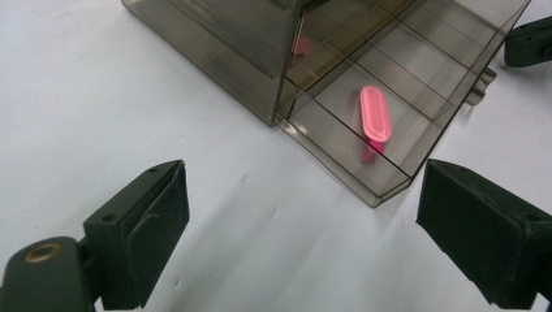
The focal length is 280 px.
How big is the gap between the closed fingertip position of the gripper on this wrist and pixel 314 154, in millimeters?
44

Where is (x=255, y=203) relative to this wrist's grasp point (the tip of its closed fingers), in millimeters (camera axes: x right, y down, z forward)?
(-19, 15, 23)

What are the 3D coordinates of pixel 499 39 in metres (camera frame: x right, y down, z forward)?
(0.191, -0.100, 0.240)

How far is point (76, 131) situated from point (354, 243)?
147mm

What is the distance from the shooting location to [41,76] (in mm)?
150

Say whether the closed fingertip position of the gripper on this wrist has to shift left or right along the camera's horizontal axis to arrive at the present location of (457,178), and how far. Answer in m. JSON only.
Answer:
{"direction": "right", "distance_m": 0.041}

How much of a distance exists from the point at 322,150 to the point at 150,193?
0.10 metres

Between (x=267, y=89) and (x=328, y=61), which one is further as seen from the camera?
(x=328, y=61)

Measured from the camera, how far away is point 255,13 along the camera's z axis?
4.25 inches

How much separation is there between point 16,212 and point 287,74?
127mm

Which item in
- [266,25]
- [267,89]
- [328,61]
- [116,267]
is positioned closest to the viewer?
[116,267]

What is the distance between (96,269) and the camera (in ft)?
0.20

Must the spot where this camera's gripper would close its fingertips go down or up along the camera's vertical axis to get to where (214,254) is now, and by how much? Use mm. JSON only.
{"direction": "down", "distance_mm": 35}

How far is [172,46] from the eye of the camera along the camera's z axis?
0.17 metres

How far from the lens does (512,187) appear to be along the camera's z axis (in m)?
0.17

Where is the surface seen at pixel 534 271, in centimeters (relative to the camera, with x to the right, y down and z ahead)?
(5.6, 2.5, 6.1)

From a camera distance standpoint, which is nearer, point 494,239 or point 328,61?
point 494,239

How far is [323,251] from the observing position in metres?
0.13

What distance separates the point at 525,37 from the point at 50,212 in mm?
301

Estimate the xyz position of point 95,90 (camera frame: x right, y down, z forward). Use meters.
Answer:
(-0.098, -0.036, 0.152)

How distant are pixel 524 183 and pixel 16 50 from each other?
304 millimetres

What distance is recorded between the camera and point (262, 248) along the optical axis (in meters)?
0.13

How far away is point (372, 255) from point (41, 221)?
0.15 metres

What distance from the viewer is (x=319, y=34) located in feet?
0.42

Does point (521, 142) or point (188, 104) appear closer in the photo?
point (188, 104)

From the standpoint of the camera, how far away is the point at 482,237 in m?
0.07

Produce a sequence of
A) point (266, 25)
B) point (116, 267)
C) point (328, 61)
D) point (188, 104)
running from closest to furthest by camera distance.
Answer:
point (116, 267)
point (266, 25)
point (188, 104)
point (328, 61)
